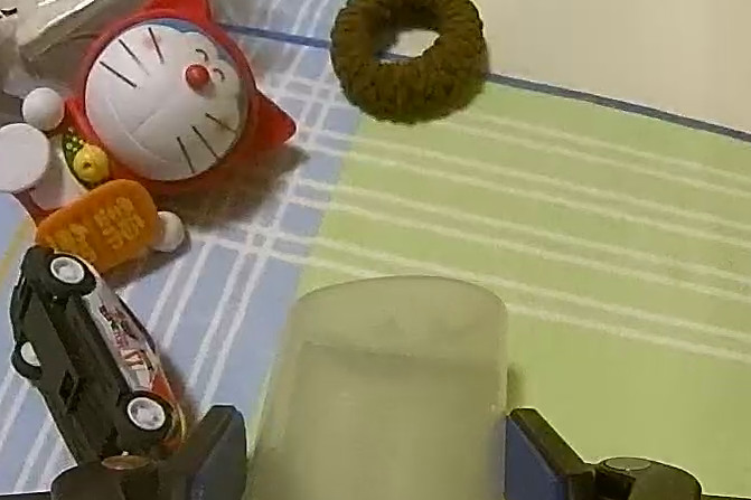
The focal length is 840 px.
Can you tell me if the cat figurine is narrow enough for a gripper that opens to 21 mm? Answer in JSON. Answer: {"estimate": false}
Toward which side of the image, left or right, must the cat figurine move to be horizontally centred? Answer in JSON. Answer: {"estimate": "right"}
